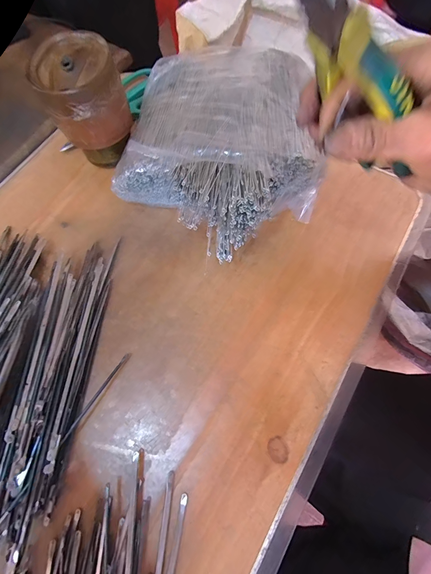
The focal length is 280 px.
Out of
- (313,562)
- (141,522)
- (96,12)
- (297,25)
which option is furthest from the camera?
(96,12)

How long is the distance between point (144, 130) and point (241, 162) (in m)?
0.129

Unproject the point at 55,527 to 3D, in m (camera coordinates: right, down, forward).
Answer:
(-0.134, 0.201, 0.232)

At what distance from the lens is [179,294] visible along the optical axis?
0.297 meters

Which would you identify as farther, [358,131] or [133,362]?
[133,362]

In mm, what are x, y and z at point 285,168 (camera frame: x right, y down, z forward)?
(68, -115, 271)

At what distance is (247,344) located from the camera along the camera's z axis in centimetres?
27.7

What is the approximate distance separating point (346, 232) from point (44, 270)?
345mm

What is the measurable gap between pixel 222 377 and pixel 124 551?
15.2 centimetres

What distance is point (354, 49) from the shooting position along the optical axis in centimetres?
13.7

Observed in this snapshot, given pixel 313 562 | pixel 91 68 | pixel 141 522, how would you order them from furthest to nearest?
pixel 313 562 > pixel 91 68 > pixel 141 522

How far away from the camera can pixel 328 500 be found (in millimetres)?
325

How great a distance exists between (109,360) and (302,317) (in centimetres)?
20.1

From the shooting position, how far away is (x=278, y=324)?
0.285 m

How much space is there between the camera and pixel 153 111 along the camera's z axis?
0.317 meters

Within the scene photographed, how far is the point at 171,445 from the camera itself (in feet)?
0.824

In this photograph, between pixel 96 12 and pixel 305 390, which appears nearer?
pixel 305 390

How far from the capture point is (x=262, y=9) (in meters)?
0.406

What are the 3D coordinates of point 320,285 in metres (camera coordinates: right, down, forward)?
(0.114, -0.002, 0.302)

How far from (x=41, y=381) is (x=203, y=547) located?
0.644 ft

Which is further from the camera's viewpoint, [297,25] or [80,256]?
[297,25]

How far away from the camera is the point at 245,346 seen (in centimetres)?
27.6

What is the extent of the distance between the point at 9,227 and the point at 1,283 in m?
0.088
